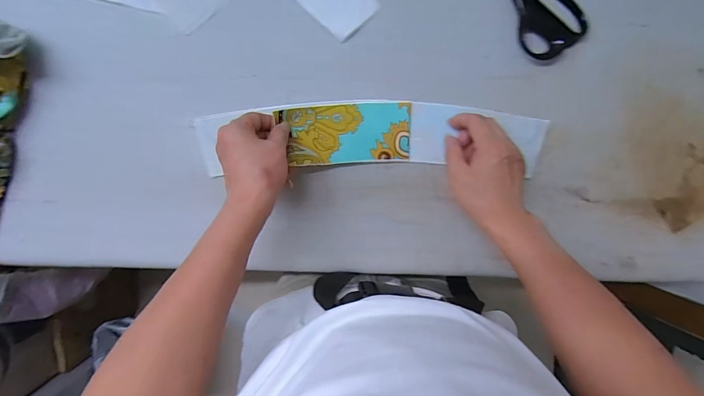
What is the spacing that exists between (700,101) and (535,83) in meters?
0.212

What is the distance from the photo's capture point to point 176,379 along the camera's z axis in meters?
0.260

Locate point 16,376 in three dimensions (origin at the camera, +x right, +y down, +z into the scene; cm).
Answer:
(-78.2, 41.7, 82.5)

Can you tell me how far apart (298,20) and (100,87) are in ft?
0.844

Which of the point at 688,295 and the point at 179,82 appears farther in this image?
the point at 688,295

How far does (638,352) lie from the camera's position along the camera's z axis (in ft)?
0.934

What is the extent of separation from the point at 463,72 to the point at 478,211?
0.195 meters

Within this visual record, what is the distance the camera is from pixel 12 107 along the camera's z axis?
0.427 meters

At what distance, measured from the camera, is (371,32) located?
442mm

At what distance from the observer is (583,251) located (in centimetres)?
45.6

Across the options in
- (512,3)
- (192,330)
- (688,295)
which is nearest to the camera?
(192,330)

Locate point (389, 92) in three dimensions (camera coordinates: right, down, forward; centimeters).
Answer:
(4.9, -13.9, 46.6)

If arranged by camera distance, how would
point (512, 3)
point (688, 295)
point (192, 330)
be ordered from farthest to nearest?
1. point (688, 295)
2. point (512, 3)
3. point (192, 330)

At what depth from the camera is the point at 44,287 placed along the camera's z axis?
791mm

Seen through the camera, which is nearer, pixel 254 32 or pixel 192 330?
pixel 192 330

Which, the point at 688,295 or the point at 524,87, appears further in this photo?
the point at 688,295

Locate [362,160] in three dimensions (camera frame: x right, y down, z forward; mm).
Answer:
(13, -47, 438)

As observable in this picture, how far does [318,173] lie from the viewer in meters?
0.444

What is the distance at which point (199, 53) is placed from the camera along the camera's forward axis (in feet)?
1.438

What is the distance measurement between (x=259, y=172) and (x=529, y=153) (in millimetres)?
333

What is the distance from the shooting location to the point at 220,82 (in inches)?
17.53

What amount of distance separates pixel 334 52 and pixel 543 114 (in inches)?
10.82

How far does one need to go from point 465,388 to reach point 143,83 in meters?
0.472
